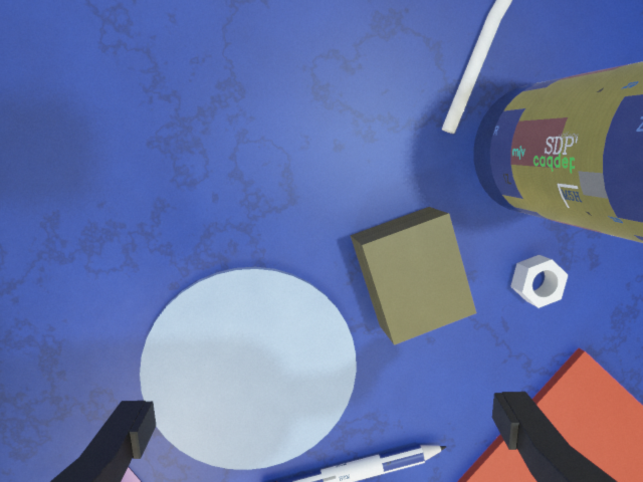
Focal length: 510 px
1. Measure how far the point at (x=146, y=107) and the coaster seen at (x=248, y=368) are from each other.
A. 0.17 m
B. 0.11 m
B
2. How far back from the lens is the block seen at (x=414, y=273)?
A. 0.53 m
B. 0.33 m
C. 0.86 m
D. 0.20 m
D
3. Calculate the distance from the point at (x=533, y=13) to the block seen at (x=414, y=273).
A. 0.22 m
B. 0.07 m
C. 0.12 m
C
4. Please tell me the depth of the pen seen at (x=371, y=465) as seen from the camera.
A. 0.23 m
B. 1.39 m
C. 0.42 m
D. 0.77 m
A
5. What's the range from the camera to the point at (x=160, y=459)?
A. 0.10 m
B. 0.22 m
B
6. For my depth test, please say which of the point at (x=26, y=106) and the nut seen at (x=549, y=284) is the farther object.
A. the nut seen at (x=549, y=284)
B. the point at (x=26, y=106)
A
